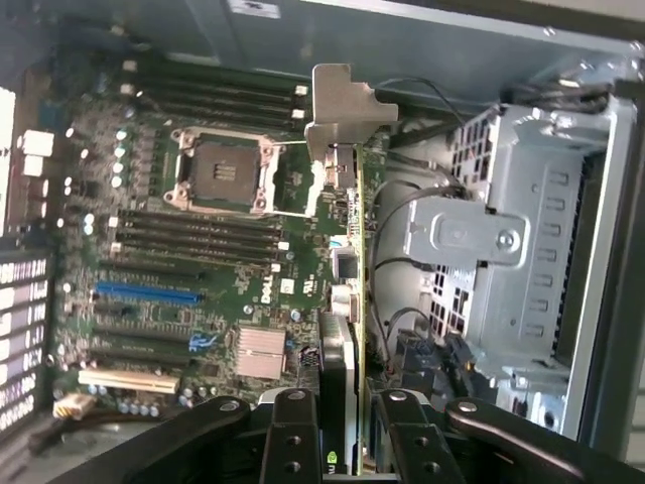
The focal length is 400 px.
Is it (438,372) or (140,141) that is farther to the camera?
(140,141)

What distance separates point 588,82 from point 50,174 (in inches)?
16.31

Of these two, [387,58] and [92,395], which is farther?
[92,395]

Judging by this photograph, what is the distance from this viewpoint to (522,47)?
23.2 cm

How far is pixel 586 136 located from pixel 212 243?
293 mm

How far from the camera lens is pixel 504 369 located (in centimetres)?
25.4

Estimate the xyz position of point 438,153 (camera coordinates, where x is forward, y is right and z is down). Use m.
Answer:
(0.378, 0.112, -0.089)

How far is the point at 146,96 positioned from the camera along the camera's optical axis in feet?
1.131

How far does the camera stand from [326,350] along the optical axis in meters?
0.137

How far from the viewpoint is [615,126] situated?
22.0cm

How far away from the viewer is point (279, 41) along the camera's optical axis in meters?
0.284

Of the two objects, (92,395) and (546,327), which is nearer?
(546,327)

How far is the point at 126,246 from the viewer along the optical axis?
1.142 feet

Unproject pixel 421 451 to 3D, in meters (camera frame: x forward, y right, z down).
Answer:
(0.079, 0.020, 0.041)

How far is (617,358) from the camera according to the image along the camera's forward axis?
22.6cm

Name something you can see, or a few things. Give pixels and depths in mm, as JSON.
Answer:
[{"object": "motherboard", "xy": [253, 292], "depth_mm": 363}, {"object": "gpu", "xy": [342, 353], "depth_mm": 134}, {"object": "CPU socket", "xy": [223, 171], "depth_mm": 353}, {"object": "silver drive cage", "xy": [503, 243], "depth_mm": 288}]

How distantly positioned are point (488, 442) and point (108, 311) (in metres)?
0.352

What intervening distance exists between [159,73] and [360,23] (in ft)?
0.653
